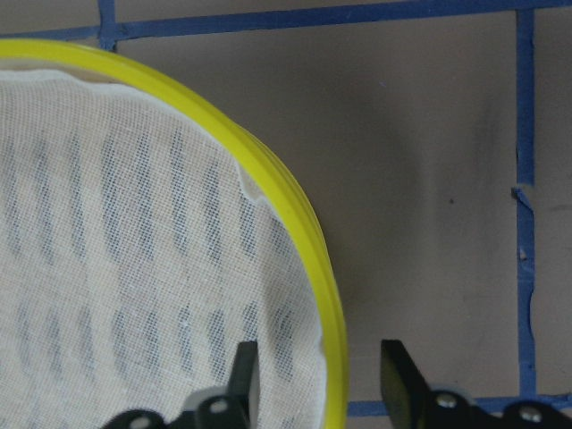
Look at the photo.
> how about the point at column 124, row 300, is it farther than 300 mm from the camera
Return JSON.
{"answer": false}
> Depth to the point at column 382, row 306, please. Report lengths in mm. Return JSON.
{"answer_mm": 252}
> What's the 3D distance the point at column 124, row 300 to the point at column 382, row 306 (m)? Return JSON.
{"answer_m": 0.150}
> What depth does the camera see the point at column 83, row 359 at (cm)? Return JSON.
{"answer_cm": 19.9}
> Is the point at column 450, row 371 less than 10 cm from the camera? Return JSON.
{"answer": false}
